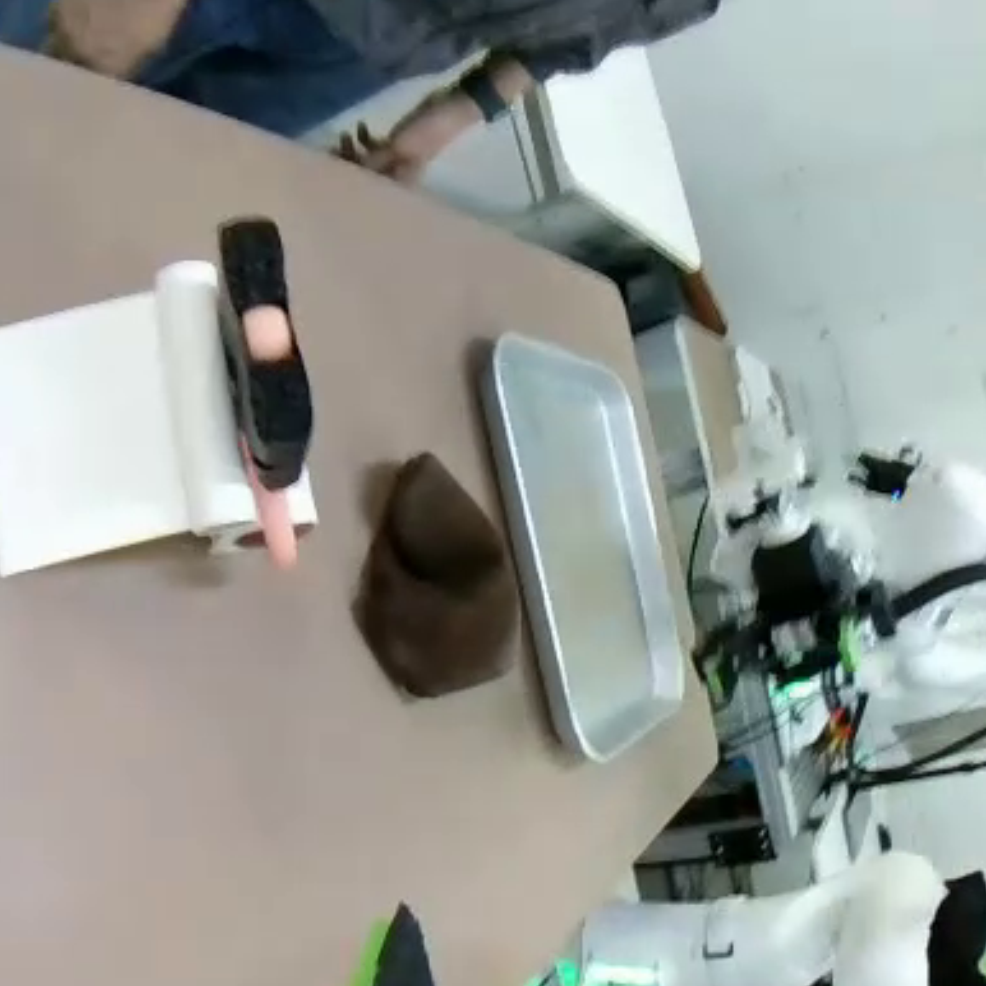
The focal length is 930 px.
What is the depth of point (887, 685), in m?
2.19
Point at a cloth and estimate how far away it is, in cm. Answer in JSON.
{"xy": [432, 578], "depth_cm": 56.1}
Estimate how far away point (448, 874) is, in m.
0.57
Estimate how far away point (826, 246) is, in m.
3.25
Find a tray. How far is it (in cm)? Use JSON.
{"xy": [588, 547], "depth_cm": 85.8}
